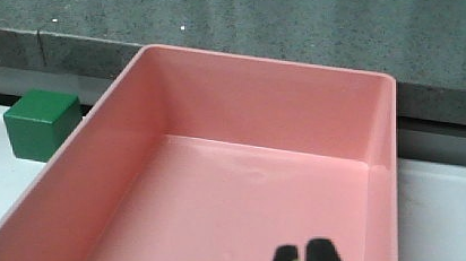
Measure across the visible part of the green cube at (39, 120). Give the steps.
Real span ≈ 6.9 cm
Endpoints: (13, 151), (63, 93)
Span in the image = √((63 − 13)² + (151 − 93)²) = 77 px
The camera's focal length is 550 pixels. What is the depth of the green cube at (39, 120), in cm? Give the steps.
Distance = focal length × real span / span in the image = 550 × 6.9 / 77 = 49.3 cm
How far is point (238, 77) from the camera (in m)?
0.517
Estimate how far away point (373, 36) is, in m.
0.594
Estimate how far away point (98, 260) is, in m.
0.429
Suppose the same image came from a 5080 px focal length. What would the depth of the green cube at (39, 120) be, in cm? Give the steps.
Distance = focal length × real span / span in the image = 5080 × 6.9 / 77 = 455.2 cm
